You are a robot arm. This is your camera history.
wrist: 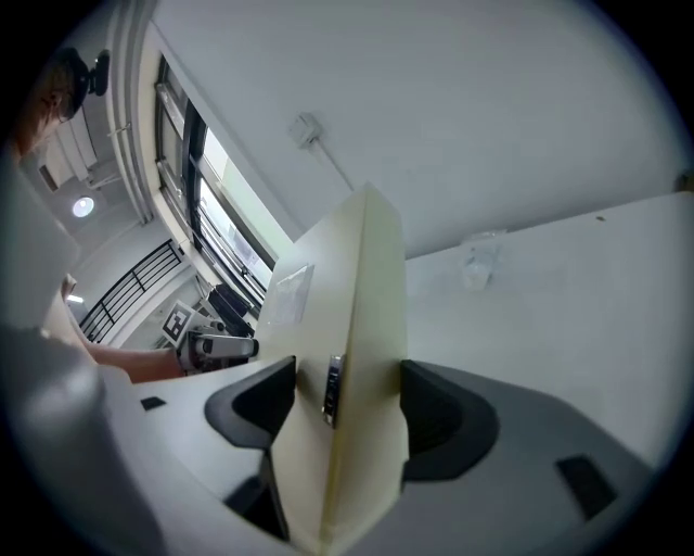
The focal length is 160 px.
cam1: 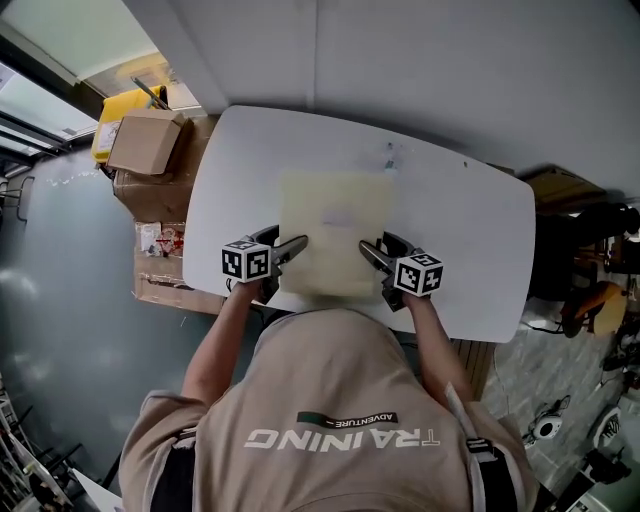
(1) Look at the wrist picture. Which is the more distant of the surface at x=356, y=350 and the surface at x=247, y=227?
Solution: The surface at x=247, y=227
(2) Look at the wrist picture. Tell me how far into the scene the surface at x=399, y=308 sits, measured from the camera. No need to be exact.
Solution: About 10 centimetres
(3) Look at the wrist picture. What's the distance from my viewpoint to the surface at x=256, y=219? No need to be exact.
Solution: About 131 centimetres
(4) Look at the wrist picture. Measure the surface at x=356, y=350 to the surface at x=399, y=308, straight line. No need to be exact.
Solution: About 4 centimetres
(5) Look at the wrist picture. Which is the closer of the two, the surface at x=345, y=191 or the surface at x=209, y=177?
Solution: The surface at x=345, y=191
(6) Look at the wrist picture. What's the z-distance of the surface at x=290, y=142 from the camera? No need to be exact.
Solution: About 43 centimetres
